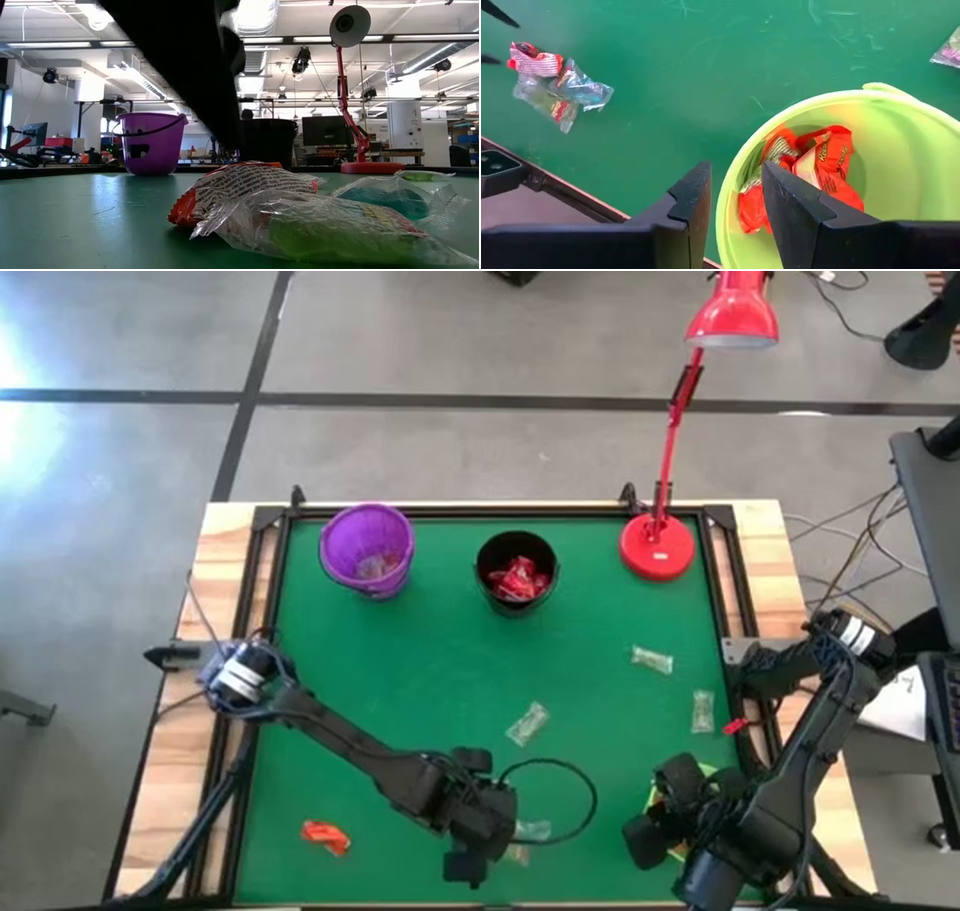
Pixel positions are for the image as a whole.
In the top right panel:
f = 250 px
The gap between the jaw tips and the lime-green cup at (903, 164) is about 0.141 meters.
